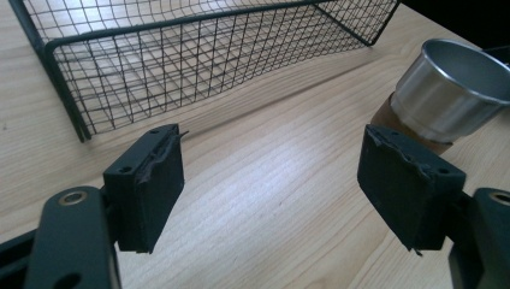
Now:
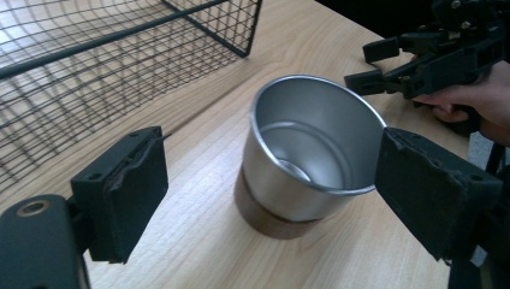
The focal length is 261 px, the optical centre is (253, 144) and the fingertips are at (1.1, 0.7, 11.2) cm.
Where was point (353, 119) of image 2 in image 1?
[487, 78]
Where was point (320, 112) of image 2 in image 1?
[463, 69]
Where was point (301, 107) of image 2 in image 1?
[449, 65]
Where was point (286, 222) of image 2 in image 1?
[422, 139]
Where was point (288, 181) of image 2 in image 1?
[449, 89]
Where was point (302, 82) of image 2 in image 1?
[451, 47]
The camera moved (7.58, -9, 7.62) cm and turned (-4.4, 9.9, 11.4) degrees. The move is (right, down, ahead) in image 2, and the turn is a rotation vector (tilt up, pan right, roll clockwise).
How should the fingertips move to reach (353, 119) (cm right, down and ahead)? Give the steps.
Match in image 1: (487, 78)
Lens distortion: small
With the camera's turn undone = (487, 78) rotated by (4.4, -9.9, -11.4) degrees = (404, 29)
Parallax in y = 29 - 119 = -90 px
Pixels from centre = 29 - 144 = -115 px
Depth = (focal length * move down - pixels from centre * move ahead) / parallax = (261 * (-9) - (-115) * 7.62) / (-90) = (-2349 - (-876.3)) / (-90) = -1472.7 / (-90) = 16.4 cm
Right of the camera = (x - centre x) * depth / focal length = (353 - 253) * 16.4 / 261 = 6.3 cm
Down from the camera = (y - centre y) * depth / focal length = (119 - 144) * 16.4 / 261 = -1.6 cm
Offset = (right, down, depth) - fingertips = (6.3, -1.6, 16.4) - (1.1, 0.7, 11.2) = (5.2, -2.3, 5.2) cm
Would the fingertips close on that exact spot? no
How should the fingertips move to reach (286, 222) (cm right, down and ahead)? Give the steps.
Match in image 1: (422, 139)
Lens distortion: small
With the camera's turn undone = (422, 139) rotated by (4.4, -9.9, -11.4) degrees = (360, 94)
Parallax in y = 94 - 222 = -128 px
Pixels from centre = 94 - 144 = -50 px
Depth = (focal length * move down - pixels from centre * move ahead) / parallax = (261 * (-9) - (-50) * 7.62) / (-128) = (-2349 - (-381)) / (-128) = -1968 / (-128) = 15.4 cm
Right of the camera = (x - centre x) * depth / focal length = (286 - 253) * 15.4 / 261 = 1.9 cm
Down from the camera = (y - centre y) * depth / focal length = (222 - 144) * 15.4 / 261 = 4.6 cm
Offset = (right, down, depth) - fingertips = (1.9, 4.6, 15.4) - (1.1, 0.7, 11.2) = (0.8, 3.9, 4.2) cm
Would the fingertips close on that exact spot? no
